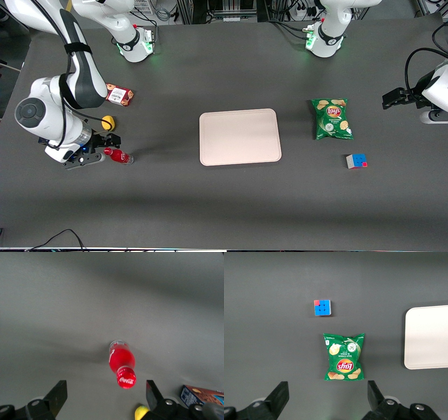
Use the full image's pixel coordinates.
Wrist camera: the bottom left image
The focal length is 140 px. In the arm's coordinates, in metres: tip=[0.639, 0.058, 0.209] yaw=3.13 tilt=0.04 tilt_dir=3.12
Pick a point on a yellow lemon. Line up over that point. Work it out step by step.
Yellow lemon: pixel (141, 412)
Where the gripper would land: (107, 347)
Gap right in the picture ~ 0.089 m
Gap up in the picture ~ -0.181 m
Picture right, in the arm's axes = (cos(yaw), sin(yaw)) = (cos(3.13), sin(3.13)) = (-1.000, 0.012)
Picture up, in the arm's axes = (-sin(yaw), cos(yaw)) = (-0.012, -1.000)
Move = gap right * picture right + gap up * picture up = 0.089 * (-1.000, 0.012) + (-0.181) * (-0.012, -1.000) = (-0.087, 0.182) m
Goal = tip + move = (0.639, 0.058) + (-0.087, 0.182) = (0.552, 0.240) m
Length of the move = sqrt((-0.087)**2 + 0.182**2) = 0.202 m
Lined up to begin with (within 0.02 m)? 0.202 >= 0.02, so no
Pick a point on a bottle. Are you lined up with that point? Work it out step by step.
Bottle: pixel (122, 363)
Where the gripper would land: (107, 347)
Gap right in the picture ~ 0.027 m
Gap up in the picture ~ 0.000 m
Picture right, in the arm's axes = (cos(yaw), sin(yaw)) = (cos(3.13), sin(3.13)) = (-1.000, 0.012)
Picture up, in the arm's axes = (-sin(yaw), cos(yaw)) = (-0.012, -1.000)
Move = gap right * picture right + gap up * picture up = 0.027 * (-1.000, 0.012) + 0.000 * (-0.012, -1.000) = (-0.027, 0.000) m
Goal = tip + move = (0.639, 0.058) + (-0.027, 0.000) = (0.612, 0.058) m
Length of the move = sqrt((-0.027)**2 + 0.000**2) = 0.027 m
Lined up (within 0.02 m)? 0.027 >= 0.02, so no
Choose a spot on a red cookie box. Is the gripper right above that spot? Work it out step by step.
Red cookie box: pixel (201, 396)
Where the gripper would land: (107, 347)
Gap right in the picture ~ 0.240 m
Gap up in the picture ~ -0.130 m
Picture right, in the arm's axes = (cos(yaw), sin(yaw)) = (cos(3.13), sin(3.13)) = (-1.000, 0.012)
Picture up, in the arm's axes = (-sin(yaw), cos(yaw)) = (-0.012, -1.000)
Move = gap right * picture right + gap up * picture up = 0.240 * (-1.000, 0.012) + (-0.130) * (-0.012, -1.000) = (-0.238, 0.133) m
Goal = tip + move = (0.639, 0.058) + (-0.238, 0.133) = (0.401, 0.191) m
Length of the move = sqrt((-0.238)**2 + 0.133**2) = 0.273 m
Lined up (within 0.02 m)? 0.273 >= 0.02, so no
